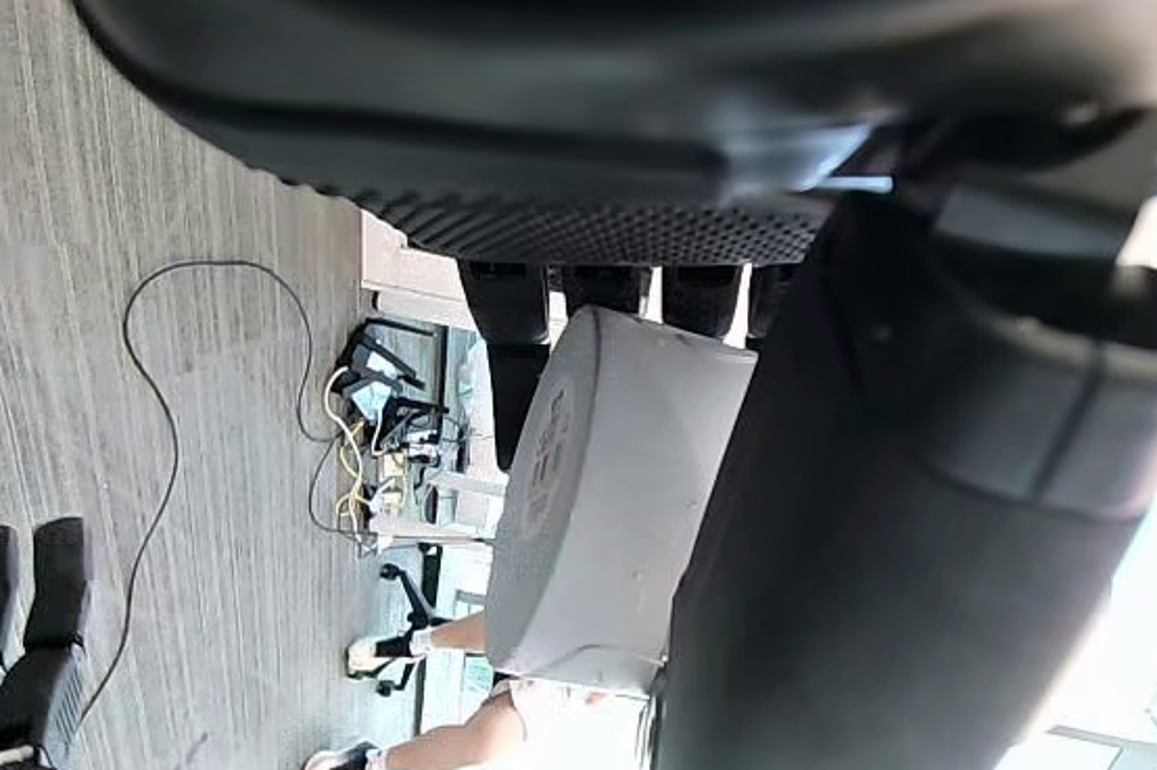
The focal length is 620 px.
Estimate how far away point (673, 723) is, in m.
0.063
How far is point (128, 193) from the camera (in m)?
0.927
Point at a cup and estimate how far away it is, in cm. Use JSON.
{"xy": [617, 510], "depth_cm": 8.6}
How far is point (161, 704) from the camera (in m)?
1.216
